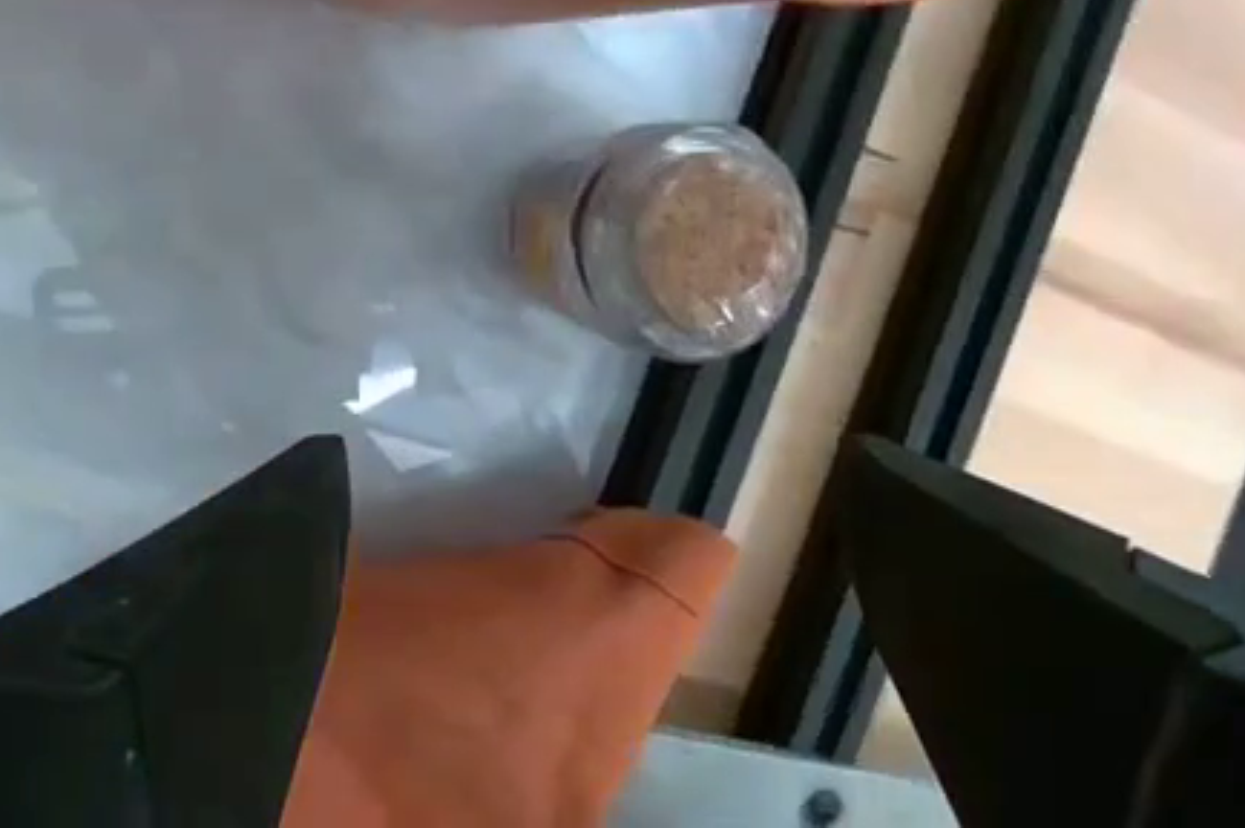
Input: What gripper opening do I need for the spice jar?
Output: about 0.038 m
